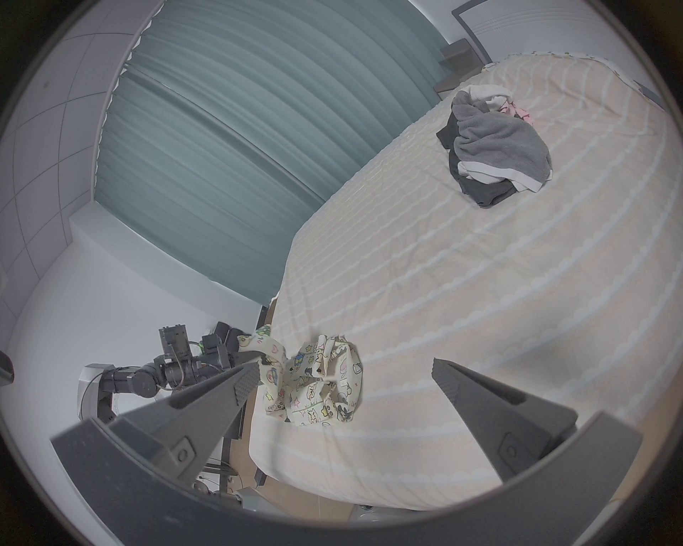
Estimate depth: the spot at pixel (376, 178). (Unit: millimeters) 847
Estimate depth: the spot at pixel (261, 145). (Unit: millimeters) 1176
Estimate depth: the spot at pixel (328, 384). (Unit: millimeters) 368
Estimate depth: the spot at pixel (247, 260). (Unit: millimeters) 1945
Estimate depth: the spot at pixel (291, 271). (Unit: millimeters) 1080
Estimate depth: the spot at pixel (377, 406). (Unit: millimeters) 295
